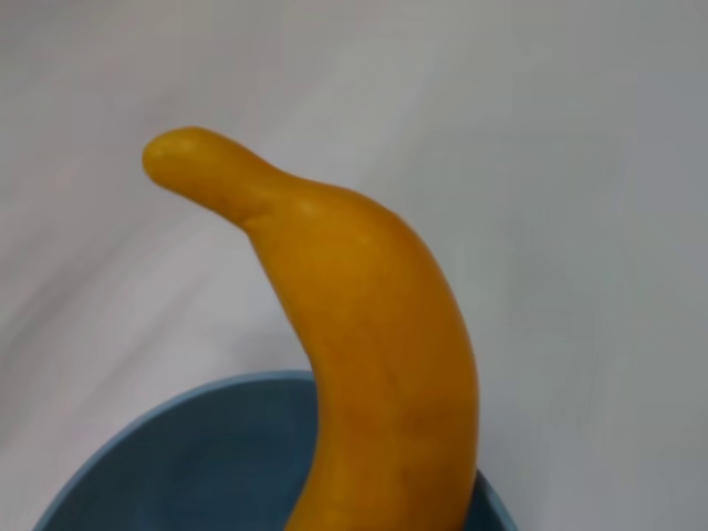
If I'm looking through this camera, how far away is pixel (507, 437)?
About 26.1 cm.
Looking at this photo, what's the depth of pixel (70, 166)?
Its depth is about 43.7 cm.
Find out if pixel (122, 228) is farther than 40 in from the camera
Nope
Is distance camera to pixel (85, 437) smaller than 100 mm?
Nope
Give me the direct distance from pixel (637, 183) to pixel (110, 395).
About 26.8 cm, straight-line.
